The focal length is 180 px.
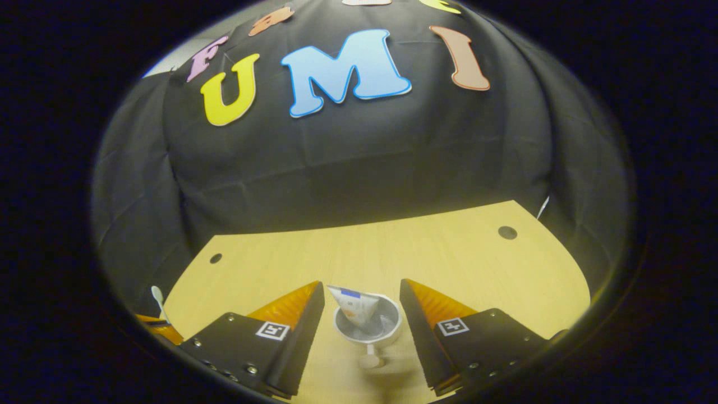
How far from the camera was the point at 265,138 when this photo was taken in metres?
0.488

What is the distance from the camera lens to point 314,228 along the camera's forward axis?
2.009ft

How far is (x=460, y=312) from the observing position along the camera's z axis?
8.0 cm

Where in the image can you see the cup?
(367, 331)

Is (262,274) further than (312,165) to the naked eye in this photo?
No

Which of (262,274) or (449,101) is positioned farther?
(449,101)

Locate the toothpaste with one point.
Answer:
(359, 305)

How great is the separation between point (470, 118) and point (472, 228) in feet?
1.205

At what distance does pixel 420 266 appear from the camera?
0.330 metres

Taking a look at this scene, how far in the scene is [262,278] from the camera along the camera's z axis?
33.6 cm

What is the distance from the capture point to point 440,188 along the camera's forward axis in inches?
20.42

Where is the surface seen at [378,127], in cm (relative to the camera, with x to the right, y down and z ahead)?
(5.1, -24.4, 44.3)

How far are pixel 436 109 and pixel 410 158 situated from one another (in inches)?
7.20

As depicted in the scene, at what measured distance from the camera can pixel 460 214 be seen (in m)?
0.467

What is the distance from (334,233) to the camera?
481 mm

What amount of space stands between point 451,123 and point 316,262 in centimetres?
55.0

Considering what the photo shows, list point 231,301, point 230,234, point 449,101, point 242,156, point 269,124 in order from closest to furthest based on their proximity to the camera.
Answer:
point 231,301
point 449,101
point 269,124
point 242,156
point 230,234

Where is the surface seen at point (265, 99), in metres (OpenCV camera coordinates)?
(-0.305, -0.394, 0.422)

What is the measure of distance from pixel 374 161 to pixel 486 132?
0.388 meters
